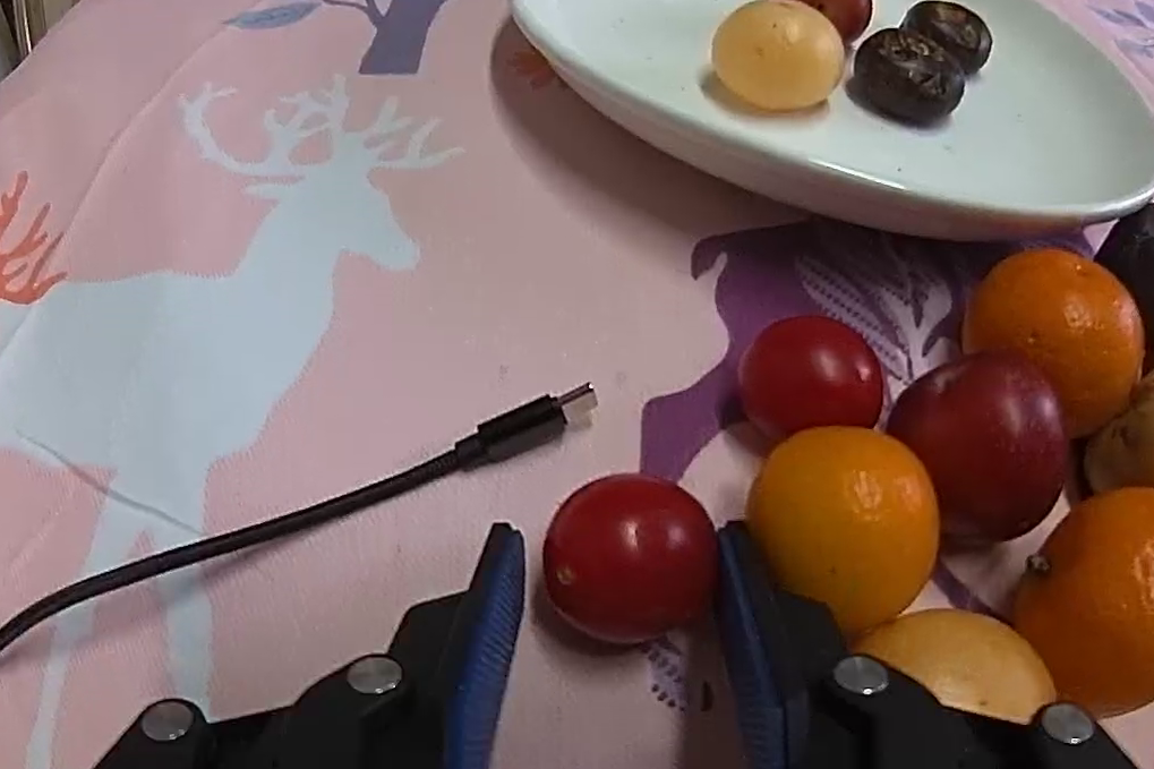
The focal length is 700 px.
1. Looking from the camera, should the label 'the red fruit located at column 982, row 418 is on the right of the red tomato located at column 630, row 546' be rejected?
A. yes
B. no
B
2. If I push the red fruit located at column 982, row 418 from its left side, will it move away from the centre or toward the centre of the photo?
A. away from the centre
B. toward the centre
A
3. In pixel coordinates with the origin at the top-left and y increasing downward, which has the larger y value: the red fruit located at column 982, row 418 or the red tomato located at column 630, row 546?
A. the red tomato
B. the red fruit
A
